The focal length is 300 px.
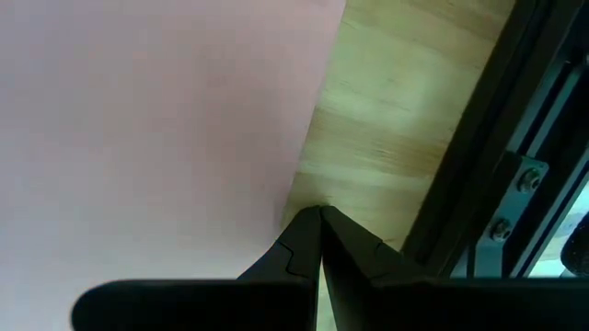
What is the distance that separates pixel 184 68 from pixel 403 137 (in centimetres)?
7.3

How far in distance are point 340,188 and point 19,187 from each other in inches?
3.26

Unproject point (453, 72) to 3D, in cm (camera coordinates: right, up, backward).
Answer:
(5.6, 3.2, -10.2)

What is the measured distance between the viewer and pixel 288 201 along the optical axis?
0.303ft

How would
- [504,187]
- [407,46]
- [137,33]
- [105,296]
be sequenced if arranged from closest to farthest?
[105,296] → [137,33] → [407,46] → [504,187]

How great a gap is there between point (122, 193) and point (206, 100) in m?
0.03

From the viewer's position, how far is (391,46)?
0.09 meters

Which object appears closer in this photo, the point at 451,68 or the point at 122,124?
the point at 122,124

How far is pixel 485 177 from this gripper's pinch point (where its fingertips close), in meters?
0.07

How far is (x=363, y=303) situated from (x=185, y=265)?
0.157ft

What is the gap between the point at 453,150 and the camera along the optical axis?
0.12m

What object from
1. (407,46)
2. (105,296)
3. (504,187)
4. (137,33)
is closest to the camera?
(105,296)

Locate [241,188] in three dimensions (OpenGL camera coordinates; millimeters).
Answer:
(-14, -6, -80)

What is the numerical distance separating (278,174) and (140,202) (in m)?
0.04

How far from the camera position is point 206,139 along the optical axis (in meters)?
0.08

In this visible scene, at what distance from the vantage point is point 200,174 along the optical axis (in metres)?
0.08

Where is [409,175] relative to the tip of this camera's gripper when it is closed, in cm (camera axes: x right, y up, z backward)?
(3.3, 1.5, -0.2)

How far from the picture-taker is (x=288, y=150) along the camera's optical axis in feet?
0.28

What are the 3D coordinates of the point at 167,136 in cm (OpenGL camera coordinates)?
(-3.0, 0.7, -7.1)

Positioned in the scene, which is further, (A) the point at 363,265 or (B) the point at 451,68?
(B) the point at 451,68

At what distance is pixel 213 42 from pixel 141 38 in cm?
1.5

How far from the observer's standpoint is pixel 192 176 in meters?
0.07

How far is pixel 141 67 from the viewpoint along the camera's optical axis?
63 millimetres

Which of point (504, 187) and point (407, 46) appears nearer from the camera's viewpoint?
point (407, 46)

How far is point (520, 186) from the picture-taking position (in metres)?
0.11

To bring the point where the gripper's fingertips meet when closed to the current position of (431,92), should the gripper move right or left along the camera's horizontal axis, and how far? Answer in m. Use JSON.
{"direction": "right", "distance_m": 0.037}
